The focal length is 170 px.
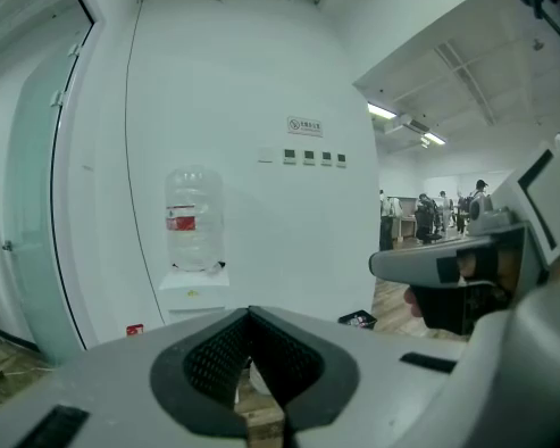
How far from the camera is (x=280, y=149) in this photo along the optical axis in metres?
0.979

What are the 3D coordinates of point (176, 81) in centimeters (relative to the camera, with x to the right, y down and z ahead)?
(-56.4, -84.5, 70.4)

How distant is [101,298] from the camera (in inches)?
23.22

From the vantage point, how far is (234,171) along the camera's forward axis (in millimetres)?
890

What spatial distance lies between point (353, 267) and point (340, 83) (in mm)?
1428

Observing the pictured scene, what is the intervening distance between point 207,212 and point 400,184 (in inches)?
177.62

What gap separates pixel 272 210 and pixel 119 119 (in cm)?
103.0

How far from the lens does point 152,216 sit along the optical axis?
0.736 metres

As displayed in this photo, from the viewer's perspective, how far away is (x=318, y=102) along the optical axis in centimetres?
105.9

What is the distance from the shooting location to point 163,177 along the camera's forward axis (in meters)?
0.743

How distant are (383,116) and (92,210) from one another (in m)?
4.306

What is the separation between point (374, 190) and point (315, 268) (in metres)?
0.769

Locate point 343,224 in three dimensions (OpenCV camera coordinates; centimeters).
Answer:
(44.5, 0.4, 119.2)

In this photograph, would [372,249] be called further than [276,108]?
Yes

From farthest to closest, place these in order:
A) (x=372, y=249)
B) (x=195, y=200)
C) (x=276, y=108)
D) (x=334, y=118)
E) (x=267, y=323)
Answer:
(x=372, y=249) → (x=334, y=118) → (x=276, y=108) → (x=195, y=200) → (x=267, y=323)

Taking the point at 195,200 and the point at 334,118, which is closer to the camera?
the point at 195,200

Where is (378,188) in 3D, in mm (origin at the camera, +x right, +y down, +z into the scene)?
(801, -282, 1314)

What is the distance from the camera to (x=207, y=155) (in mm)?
825

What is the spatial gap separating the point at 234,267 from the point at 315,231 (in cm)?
55.1

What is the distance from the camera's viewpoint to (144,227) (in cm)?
72.2

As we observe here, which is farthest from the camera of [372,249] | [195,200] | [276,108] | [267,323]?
[372,249]

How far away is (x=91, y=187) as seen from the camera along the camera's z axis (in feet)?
1.816

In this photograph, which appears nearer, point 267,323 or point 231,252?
point 267,323
